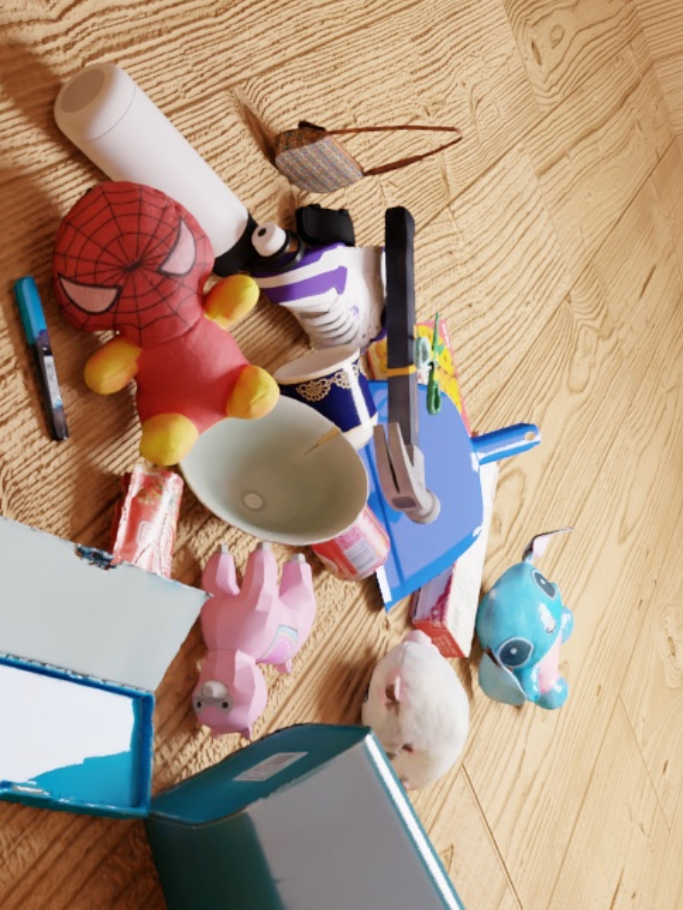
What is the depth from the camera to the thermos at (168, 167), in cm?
108.1
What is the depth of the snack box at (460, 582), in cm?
146.1
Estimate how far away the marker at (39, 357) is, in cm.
94.8
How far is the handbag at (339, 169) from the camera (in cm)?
129.3
